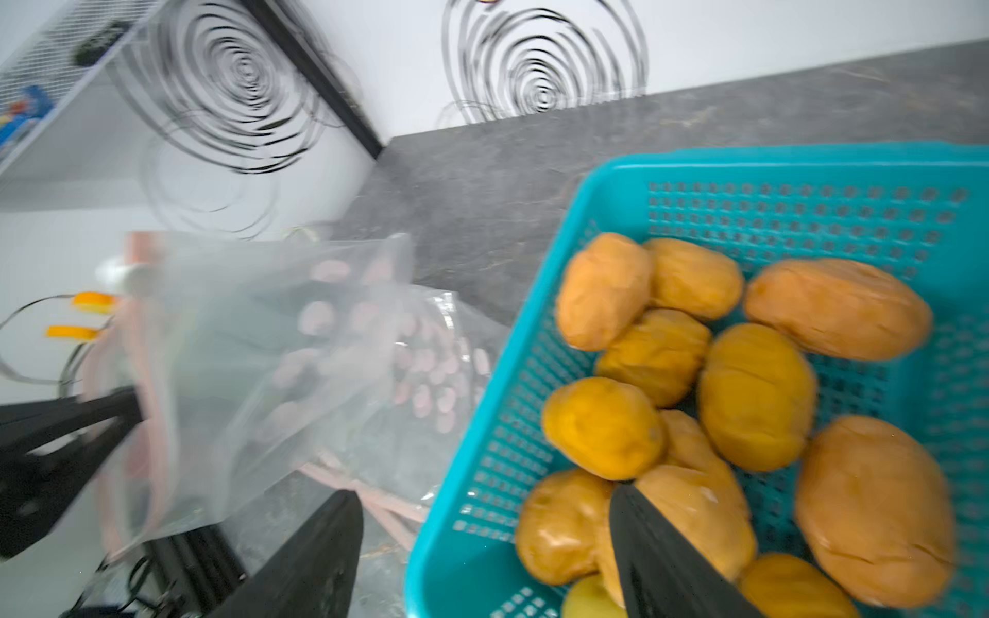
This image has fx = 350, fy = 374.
Q1. Need the left-right offset of the teal basket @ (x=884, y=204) wrt the fingertips. [meters]
A1. That's 0.237 metres to the right.

Q2. Along the direction of approach, how far does the teal basket lie ahead of the tips, in meters?
A2. It's 0.150 metres.

